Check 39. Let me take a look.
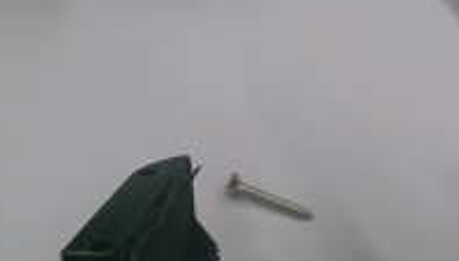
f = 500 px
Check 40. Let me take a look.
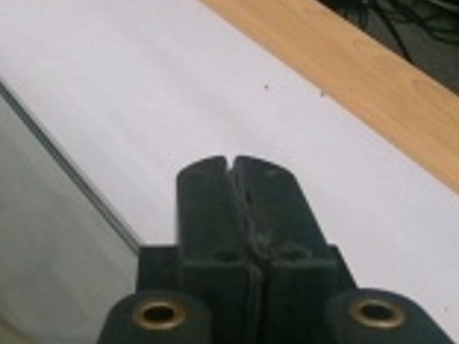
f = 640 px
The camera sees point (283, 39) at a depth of 16.4 inches.
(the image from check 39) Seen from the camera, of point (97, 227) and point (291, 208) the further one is point (291, 208).
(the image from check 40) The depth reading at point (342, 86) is 15.6 inches.
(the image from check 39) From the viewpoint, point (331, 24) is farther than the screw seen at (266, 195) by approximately 1.7 inches.
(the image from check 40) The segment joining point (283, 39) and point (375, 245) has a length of 7.0 inches.
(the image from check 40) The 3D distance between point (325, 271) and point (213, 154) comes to 8.9 inches.
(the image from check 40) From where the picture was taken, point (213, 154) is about 12.0 inches away.
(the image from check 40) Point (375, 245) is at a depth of 11.3 inches.
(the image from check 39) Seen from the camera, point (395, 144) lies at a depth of 5.9 inches.
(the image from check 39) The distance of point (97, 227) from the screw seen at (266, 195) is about 2.9 inches.
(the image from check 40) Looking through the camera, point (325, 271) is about 3.2 inches away.
